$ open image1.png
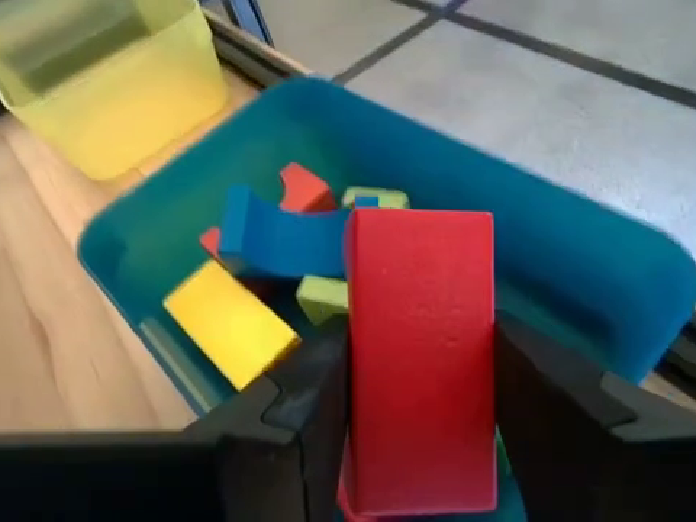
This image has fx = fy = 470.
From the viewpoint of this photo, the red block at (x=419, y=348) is 9.4 cm away.
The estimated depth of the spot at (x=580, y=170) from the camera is 130.8 cm.
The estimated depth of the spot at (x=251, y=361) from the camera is 17.6 cm.
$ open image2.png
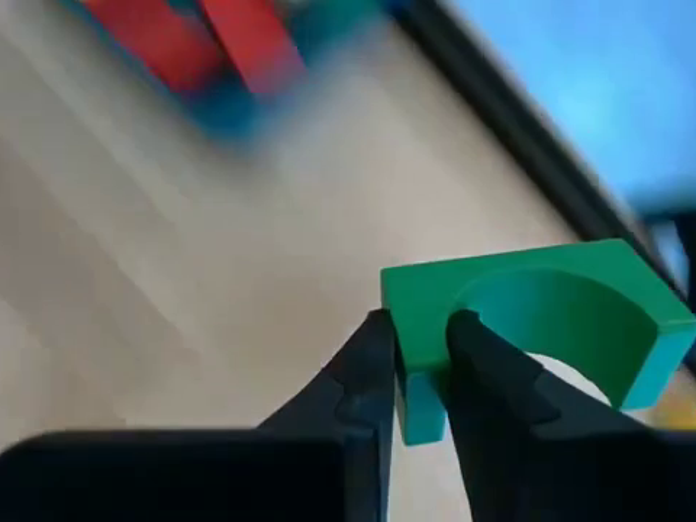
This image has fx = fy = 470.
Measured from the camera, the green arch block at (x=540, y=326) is 12.4 cm away.
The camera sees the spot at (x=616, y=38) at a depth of 27.8 cm.
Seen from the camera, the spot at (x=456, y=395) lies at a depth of 9.1 cm.
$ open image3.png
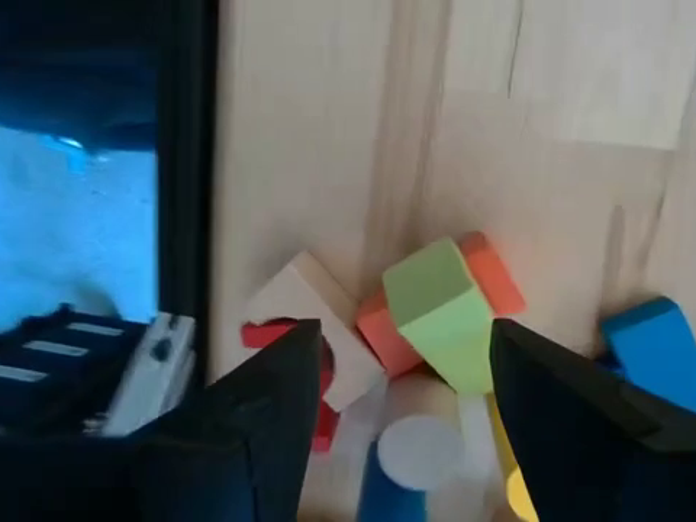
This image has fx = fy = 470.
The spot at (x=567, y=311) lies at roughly 20.4 cm from the camera.
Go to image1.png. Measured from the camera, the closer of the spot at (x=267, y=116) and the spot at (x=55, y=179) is the spot at (x=267, y=116).
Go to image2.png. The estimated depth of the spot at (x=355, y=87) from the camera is 25.6 cm.
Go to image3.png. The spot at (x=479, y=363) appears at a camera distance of 18.2 cm.
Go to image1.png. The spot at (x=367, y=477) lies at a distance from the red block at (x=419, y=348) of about 2.7 cm.
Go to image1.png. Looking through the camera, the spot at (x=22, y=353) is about 24.9 cm away.
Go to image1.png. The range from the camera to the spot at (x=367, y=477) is 9.1 cm.
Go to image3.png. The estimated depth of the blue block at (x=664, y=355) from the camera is 18.9 cm.
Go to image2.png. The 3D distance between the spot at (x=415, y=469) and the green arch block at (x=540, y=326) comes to 15.9 cm.
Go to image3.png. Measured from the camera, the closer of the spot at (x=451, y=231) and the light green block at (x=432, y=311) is the light green block at (x=432, y=311).
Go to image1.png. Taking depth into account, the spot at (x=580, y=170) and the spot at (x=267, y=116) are 130.9 cm apart.
